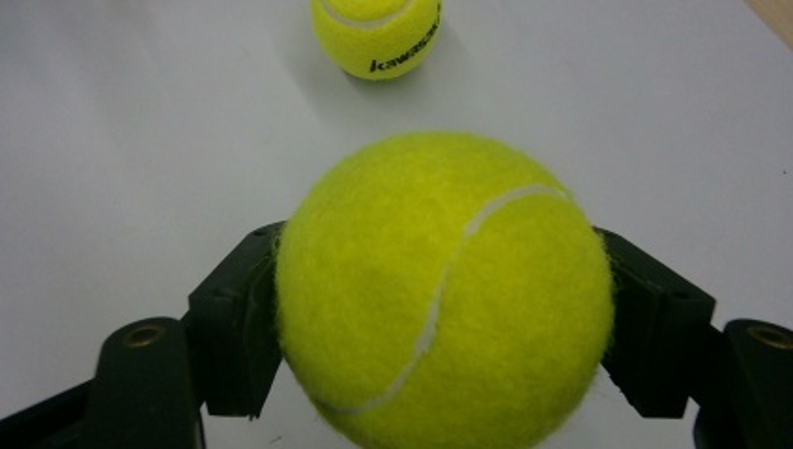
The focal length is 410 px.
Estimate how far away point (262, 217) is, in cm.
21.0
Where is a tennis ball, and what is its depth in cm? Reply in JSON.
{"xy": [444, 275], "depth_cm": 6.2}
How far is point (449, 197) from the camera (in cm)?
6.5
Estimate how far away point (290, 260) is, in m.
0.07
